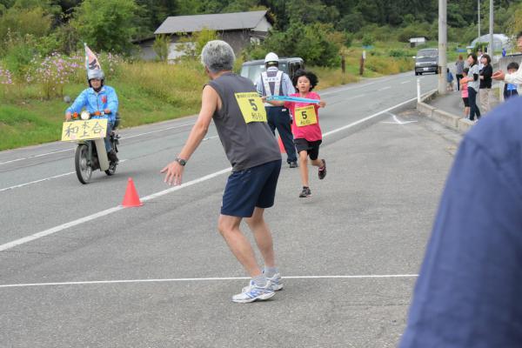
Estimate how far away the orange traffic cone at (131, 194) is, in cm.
1013.3
